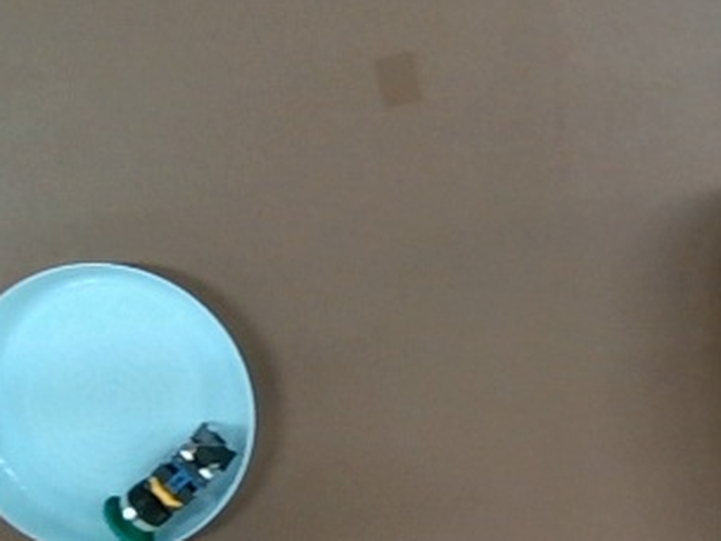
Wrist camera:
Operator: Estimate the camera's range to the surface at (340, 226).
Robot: The surface at (340, 226) sits about 57.3 centimeters away.
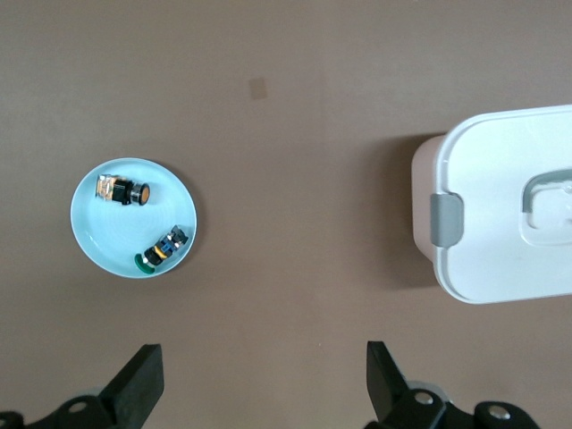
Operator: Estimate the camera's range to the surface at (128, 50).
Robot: The surface at (128, 50) sits about 49.2 centimeters away.
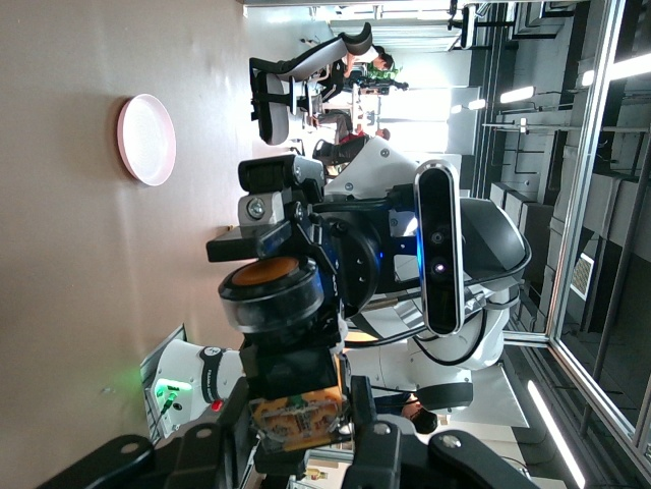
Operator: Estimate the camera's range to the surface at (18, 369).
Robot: The surface at (18, 369) sits about 55.7 centimeters away.
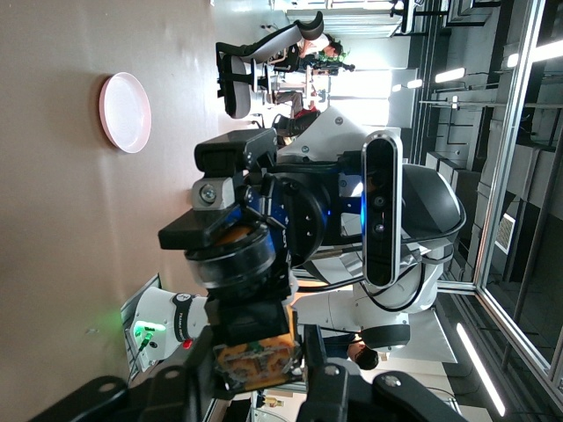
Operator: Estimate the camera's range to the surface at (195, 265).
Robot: The surface at (195, 265) sits about 12.5 centimeters away.
